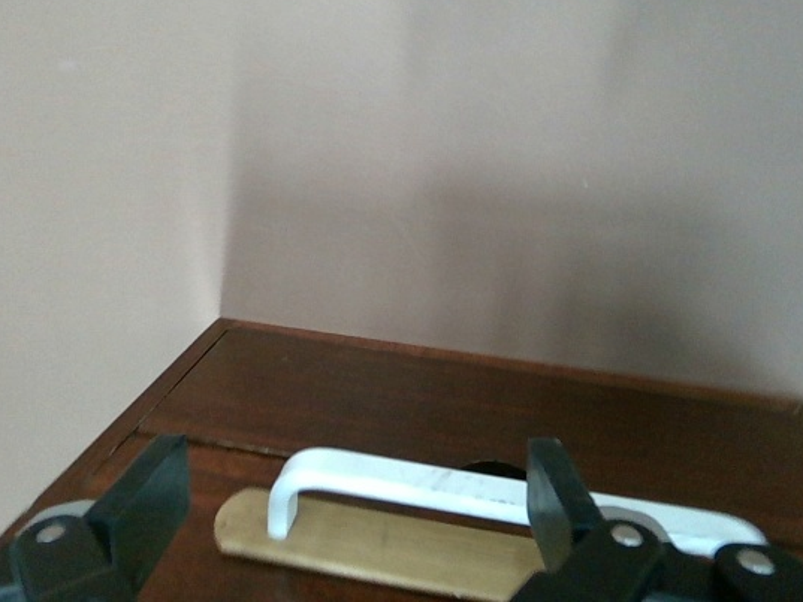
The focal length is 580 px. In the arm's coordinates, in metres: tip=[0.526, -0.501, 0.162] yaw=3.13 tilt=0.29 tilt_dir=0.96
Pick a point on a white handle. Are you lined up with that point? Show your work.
White handle: pixel (350, 474)
Spot straight below the gripper: (425, 262)
Gap right in the image ≈ -0.008 m
Gap up in the image ≈ -0.020 m
Image right, in the arm's axes = (cos(yaw), sin(yaw)) = (cos(3.13), sin(3.13)) = (-1.000, 0.012)
Image up, in the arm's axes = (-sin(yaw), cos(yaw)) = (-0.012, -1.000)
Move = gap right × image right + gap up × image up = -0.008 × (-1.000, 0.012) + (-0.020) × (-0.012, -1.000) = (0.008, 0.020) m
Target = tip + move = (0.526, -0.501) + (0.008, 0.020) = (0.534, -0.481) m
Length of the move = √(0.008² + 0.020²) = 0.022 m
Lined up (within 0.02 m)? 0.022 ≥ 0.02, so no
